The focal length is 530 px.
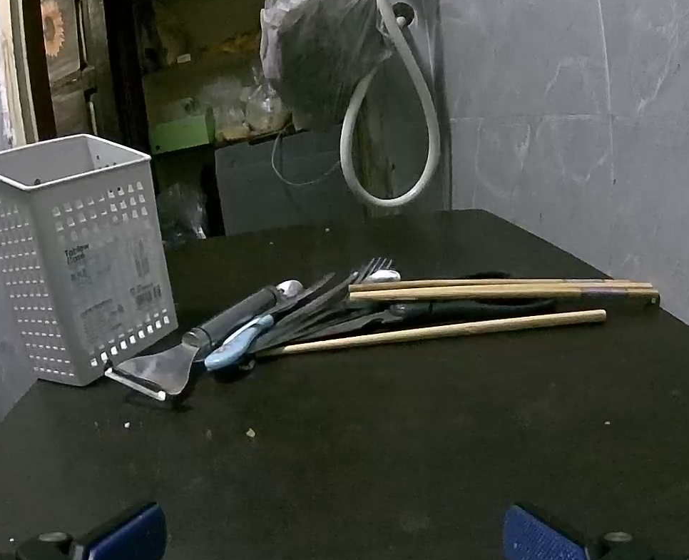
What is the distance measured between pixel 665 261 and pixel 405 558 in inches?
12.52

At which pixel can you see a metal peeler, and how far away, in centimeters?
[157, 372], 31.0 centimeters

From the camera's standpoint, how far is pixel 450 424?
24.4cm

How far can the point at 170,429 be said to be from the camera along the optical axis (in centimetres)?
26.5

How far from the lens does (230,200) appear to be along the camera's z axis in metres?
1.382

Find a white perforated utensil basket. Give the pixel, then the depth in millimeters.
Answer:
(78,254), 322 millimeters

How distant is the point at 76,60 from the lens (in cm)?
151.9

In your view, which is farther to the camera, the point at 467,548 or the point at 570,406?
the point at 570,406

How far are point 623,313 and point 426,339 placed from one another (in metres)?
0.155

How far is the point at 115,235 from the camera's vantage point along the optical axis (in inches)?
13.84

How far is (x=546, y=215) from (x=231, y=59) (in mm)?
1772

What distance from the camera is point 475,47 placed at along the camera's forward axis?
718mm

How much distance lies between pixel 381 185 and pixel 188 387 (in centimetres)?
76.6

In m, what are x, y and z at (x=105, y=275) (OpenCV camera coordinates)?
(-0.167, -0.008, 0.345)

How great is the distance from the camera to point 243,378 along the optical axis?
1.033 ft

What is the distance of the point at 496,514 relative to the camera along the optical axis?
18.1 centimetres

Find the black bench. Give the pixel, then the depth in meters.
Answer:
(470,439), 0.230 meters

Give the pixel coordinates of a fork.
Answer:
(379, 265)

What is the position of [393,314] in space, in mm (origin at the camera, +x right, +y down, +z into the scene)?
(34, 24, 369)

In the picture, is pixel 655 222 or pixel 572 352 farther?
pixel 655 222

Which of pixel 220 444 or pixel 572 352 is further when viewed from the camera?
pixel 572 352
